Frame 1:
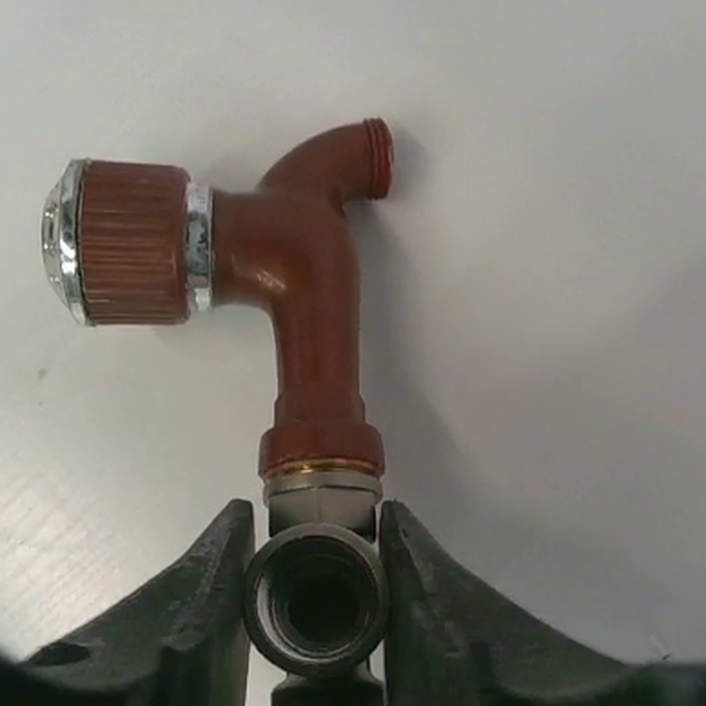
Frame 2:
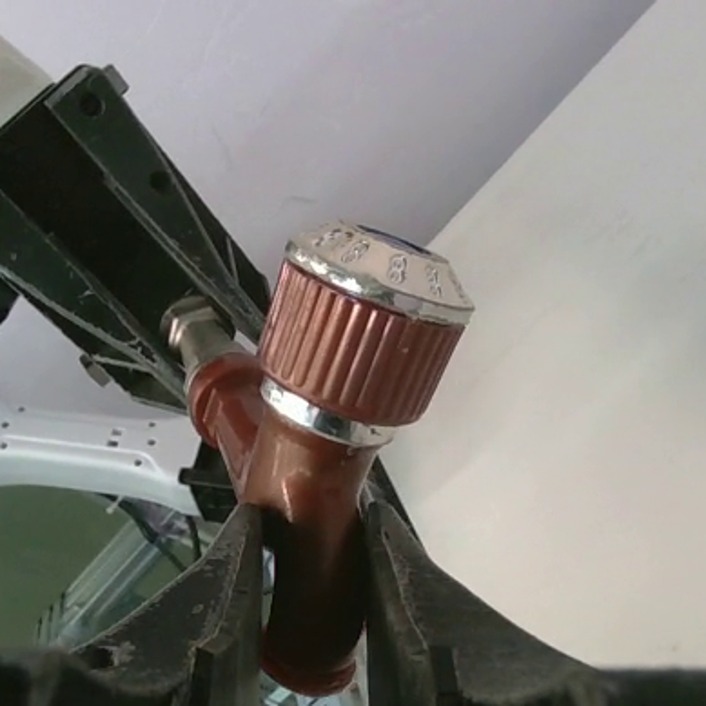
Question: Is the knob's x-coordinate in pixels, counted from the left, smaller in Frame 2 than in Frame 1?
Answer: no

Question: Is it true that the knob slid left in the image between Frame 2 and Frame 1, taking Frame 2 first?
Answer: yes

